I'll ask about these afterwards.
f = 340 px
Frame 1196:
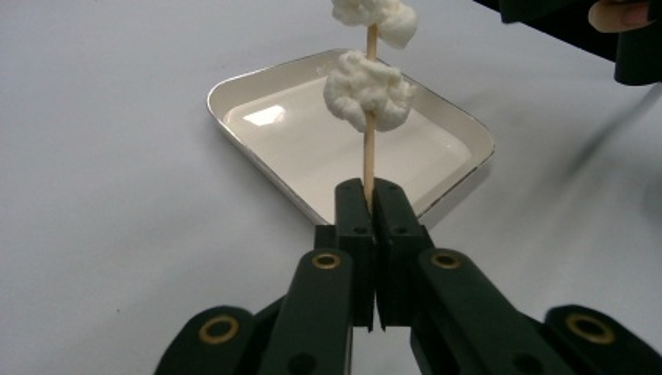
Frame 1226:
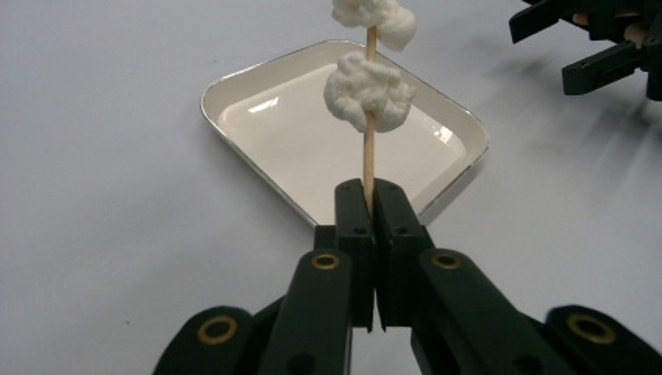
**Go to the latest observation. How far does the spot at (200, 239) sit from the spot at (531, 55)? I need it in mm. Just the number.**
385

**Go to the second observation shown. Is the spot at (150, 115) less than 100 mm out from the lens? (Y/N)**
N

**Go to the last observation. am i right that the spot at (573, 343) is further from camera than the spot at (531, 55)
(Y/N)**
N

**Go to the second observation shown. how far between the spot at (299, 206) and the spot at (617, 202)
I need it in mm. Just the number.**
228

